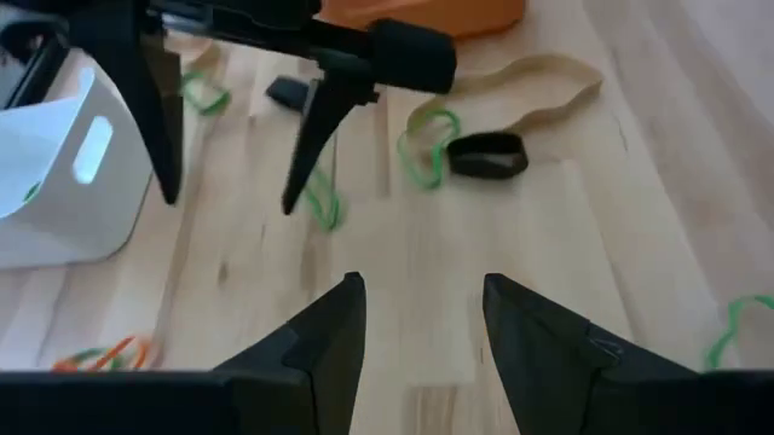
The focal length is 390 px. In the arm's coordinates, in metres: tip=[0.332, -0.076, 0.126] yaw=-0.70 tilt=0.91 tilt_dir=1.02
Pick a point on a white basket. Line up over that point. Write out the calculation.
White basket: pixel (74, 152)
Where the gripper would land: (452, 376)
Error right in the picture ≈ -0.248 m
Error up in the picture ≈ 0.143 m
Picture right, in the arm's axes = (cos(yaw), sin(yaw)) = (cos(-0.70), sin(-0.70)) = (0.765, -0.644)
Picture up, in the arm's axes = (-sin(yaw), cos(yaw)) = (0.644, 0.765)
Move = error right × picture right + error up × picture up = -0.248 × (0.765, -0.644) + 0.143 × (0.644, 0.765) = (-0.098, 0.269) m
Target = tip + move = (0.332, -0.076) + (-0.098, 0.269) = (0.234, 0.193) m
Length of the move = √((-0.098)² + 0.269²) = 0.286 m
Lined up already (within 0.02 m)? 0.286 ≥ 0.02, so no
